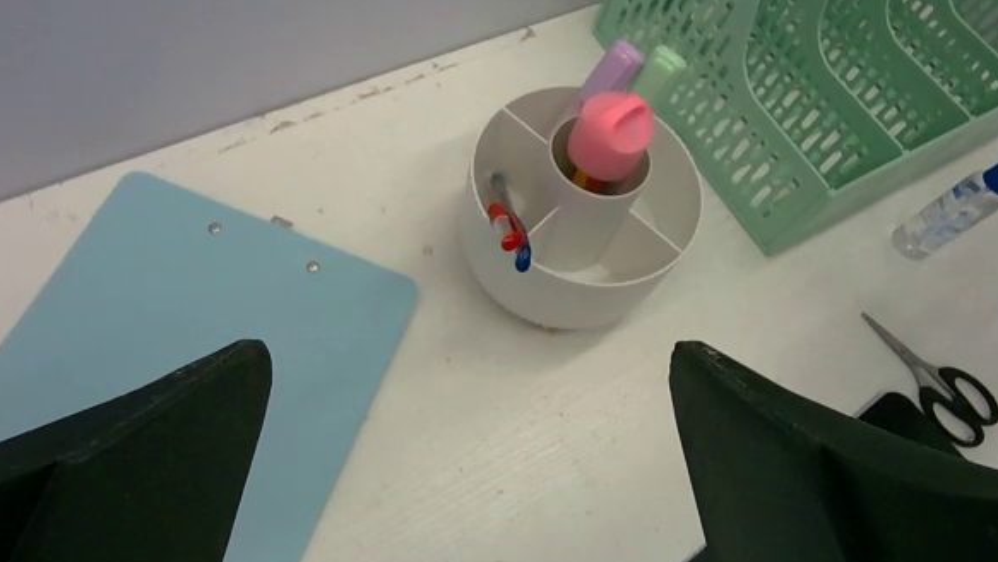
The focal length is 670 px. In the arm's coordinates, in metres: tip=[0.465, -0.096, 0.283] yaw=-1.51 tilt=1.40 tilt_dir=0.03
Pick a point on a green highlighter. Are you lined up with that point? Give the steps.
Green highlighter: pixel (666, 65)
Going straight down, the gripper lands at: (415, 540)
Error right in the image ≈ 0.133 m
Error up in the image ≈ 0.254 m
Image right, in the arm's axes = (cos(yaw), sin(yaw)) = (cos(-1.51), sin(-1.51)) = (0.061, -0.998)
Image up, in the arm's axes = (-sin(yaw), cos(yaw)) = (0.998, 0.061)
Move = error right * image right + error up * image up = 0.133 * (0.061, -0.998) + 0.254 * (0.998, 0.061) = (0.262, -0.117) m
New position = tip + move = (0.465, -0.096) + (0.262, -0.117) = (0.727, -0.213) m
Distance to move = sqrt(0.262^2 + (-0.117)^2) = 0.287 m
Lined up (within 0.02 m)? 0.287 >= 0.02, so no
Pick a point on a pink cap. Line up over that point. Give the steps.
Pink cap: pixel (613, 131)
Going straight down, the gripper lands at: (415, 540)
Error right in the image ≈ 0.087 m
Error up in the image ≈ 0.181 m
Image right, in the arm's axes = (cos(yaw), sin(yaw)) = (cos(-1.51), sin(-1.51)) = (0.061, -0.998)
Image up, in the arm's axes = (-sin(yaw), cos(yaw)) = (0.998, 0.061)
Move = error right * image right + error up * image up = 0.087 * (0.061, -0.998) + 0.181 * (0.998, 0.061) = (0.186, -0.076) m
New position = tip + move = (0.465, -0.096) + (0.186, -0.076) = (0.651, -0.172) m
Distance to move = sqrt(0.186^2 + (-0.076)^2) = 0.201 m
Lined up before the move (within 0.02 m)? 0.201 >= 0.02, so no
